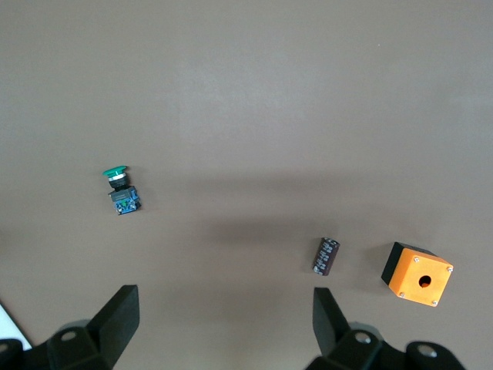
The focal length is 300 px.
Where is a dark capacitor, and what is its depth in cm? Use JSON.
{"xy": [326, 255], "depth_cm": 51.7}
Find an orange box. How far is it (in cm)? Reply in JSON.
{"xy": [417, 275], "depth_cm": 49.0}
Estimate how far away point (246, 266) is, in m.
0.550
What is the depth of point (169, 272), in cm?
55.2
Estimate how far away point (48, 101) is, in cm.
49.7
